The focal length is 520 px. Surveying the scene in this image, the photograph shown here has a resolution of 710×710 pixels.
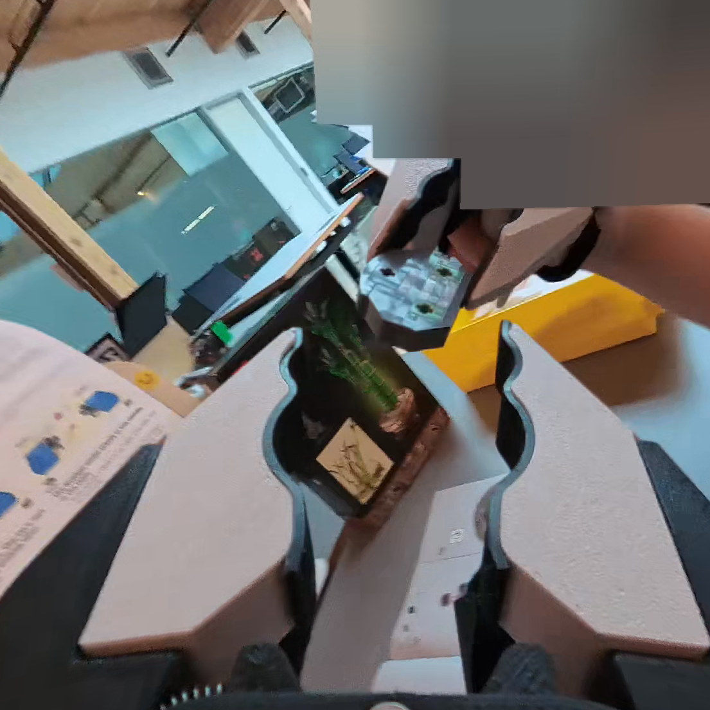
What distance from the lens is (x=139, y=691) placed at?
0.059 m

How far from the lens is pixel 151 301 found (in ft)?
6.717

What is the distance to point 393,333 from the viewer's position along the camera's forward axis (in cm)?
14.7

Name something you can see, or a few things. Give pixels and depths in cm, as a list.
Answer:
- black lego box [363, 433]: 61.4 cm
- yellow tray [557, 333]: 58.7 cm
- assembly [410, 293]: 15.4 cm

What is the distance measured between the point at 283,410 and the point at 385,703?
5.9 centimetres

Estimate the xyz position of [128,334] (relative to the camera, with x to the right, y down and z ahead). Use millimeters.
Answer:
(-799, -69, 1959)

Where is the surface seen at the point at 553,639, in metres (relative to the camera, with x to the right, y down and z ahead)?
(0.026, 0.036, 0.063)

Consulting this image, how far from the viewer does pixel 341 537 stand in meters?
0.651

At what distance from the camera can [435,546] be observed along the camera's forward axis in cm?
52.2

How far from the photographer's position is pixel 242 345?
558 millimetres

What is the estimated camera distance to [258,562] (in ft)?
0.236

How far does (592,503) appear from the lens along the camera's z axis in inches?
2.98
